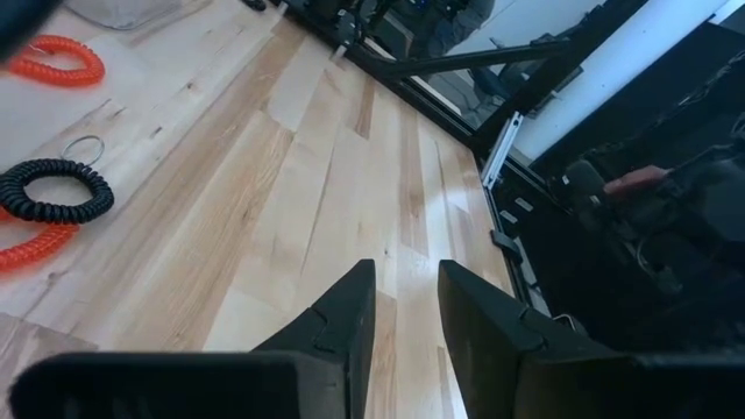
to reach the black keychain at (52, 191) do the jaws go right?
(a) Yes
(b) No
b
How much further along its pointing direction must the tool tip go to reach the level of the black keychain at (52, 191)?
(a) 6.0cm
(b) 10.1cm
b
